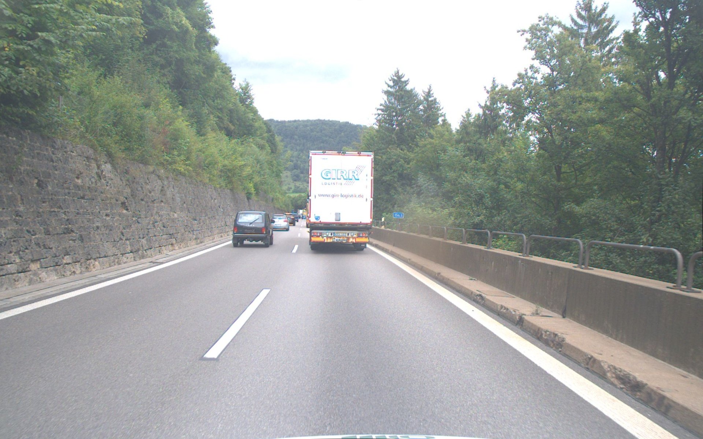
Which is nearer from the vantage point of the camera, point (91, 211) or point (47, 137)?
point (47, 137)

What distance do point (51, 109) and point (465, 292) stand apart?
10.3 m

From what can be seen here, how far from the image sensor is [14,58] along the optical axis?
36.0 feet

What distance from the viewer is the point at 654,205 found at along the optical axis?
14770 mm

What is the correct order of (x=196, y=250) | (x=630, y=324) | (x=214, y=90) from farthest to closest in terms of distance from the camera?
(x=214, y=90) → (x=196, y=250) → (x=630, y=324)

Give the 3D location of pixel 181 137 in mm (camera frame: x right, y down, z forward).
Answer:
(-8283, -3512, 27784)

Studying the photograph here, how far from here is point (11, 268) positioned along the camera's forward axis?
11029 millimetres

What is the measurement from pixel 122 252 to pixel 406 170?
189ft

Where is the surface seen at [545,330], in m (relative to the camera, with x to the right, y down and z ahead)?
(2.43, 1.41, 7.62)

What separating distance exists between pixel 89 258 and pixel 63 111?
3.63 m

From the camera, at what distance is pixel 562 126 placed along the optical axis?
2188 cm

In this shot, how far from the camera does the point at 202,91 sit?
6693cm

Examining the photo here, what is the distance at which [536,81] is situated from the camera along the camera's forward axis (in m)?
22.7

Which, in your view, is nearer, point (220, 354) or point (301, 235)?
point (220, 354)

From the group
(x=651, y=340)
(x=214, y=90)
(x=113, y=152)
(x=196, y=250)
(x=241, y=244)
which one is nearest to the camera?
(x=651, y=340)

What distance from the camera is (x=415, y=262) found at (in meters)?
18.7

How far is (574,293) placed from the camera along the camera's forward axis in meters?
8.43

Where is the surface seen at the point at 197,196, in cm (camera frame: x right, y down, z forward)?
(-823, -95, 3054)

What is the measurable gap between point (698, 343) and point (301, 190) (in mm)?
18159

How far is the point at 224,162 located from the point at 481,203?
67.3 feet

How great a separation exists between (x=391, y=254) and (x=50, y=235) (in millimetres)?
13215

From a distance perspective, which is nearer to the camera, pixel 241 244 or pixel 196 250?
pixel 196 250

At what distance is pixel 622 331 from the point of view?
7.00 m
